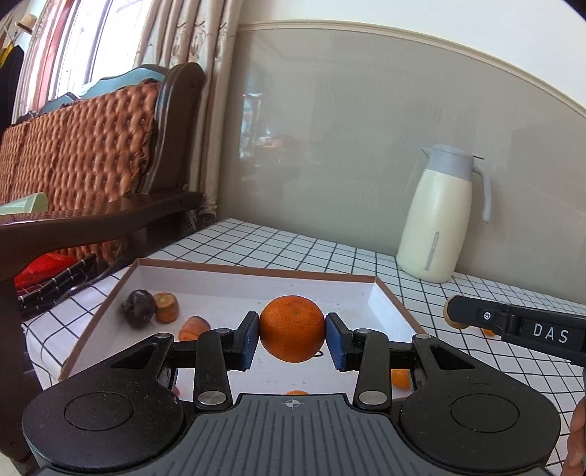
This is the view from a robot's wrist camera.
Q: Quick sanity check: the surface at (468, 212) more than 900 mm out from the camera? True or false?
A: False.
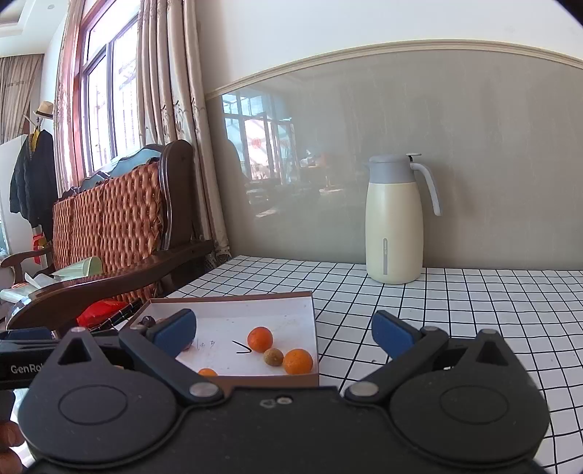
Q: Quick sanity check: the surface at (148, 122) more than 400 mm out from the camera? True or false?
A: True.
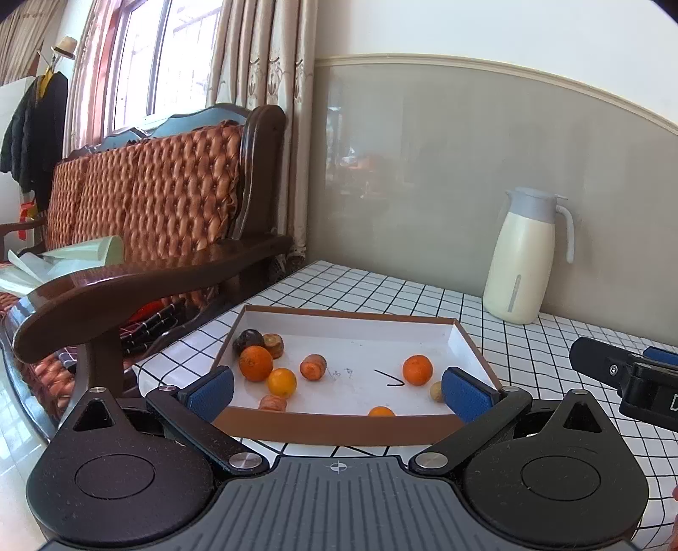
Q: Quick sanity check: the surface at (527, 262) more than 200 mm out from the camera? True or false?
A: True.
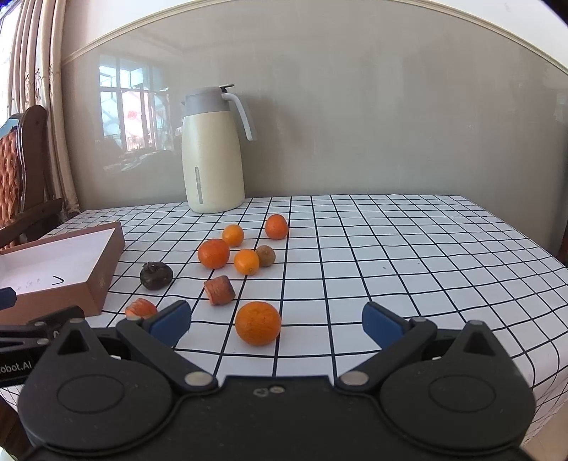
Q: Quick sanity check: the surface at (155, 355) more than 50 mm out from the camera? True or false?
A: True.
